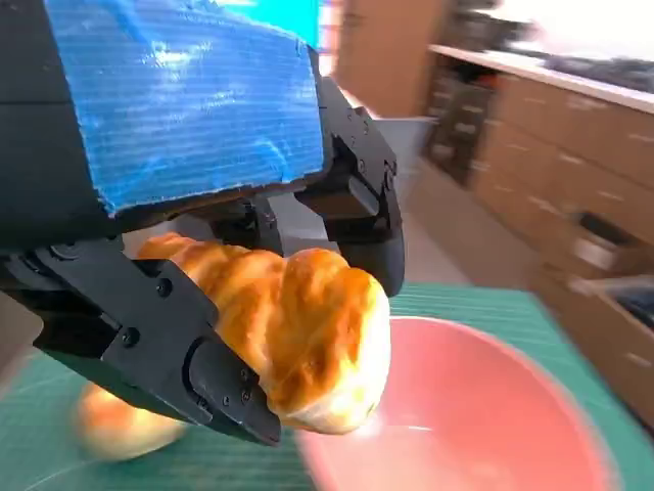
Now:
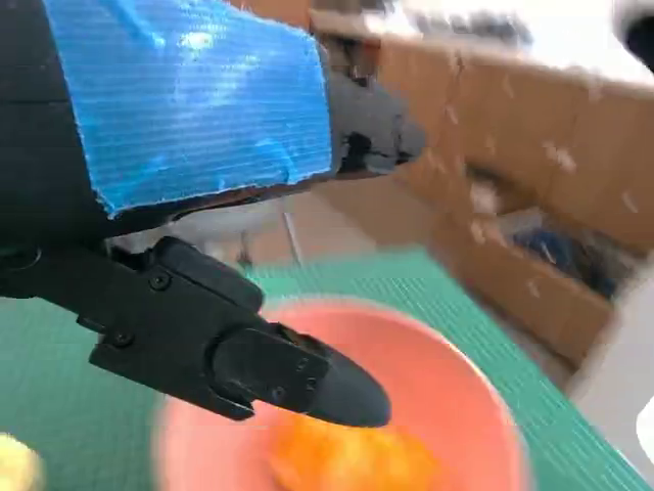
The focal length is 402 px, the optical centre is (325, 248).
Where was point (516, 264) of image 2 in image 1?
[621, 329]
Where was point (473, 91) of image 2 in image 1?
[601, 137]
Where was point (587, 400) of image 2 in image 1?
out of view
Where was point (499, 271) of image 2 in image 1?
[598, 332]
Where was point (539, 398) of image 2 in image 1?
[638, 473]
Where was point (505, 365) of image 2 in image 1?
[602, 429]
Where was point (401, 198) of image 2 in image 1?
[498, 236]
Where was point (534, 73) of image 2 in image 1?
out of view
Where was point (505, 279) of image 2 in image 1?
[604, 343]
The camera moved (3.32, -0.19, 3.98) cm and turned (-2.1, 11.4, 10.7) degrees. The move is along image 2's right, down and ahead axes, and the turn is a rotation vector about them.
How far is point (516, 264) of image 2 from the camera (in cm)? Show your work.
In image 1: (621, 329)
Lens distortion: small
Corrected for the turn = (621, 329) rotated by (2.1, -11.4, -10.7) degrees = (519, 263)
Parallax in x = 519 - 516 = 3 px, too small to triangulate
Estimated depth ≈ 136.8 cm
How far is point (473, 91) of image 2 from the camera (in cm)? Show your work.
In image 1: (601, 137)
Lens distortion: small
Corrected for the turn = (601, 137) rotated by (2.1, -11.4, -10.7) degrees = (476, 95)
Parallax in y = 95 - 91 = 4 px, too small to triangulate
Estimated depth ≈ 171.7 cm
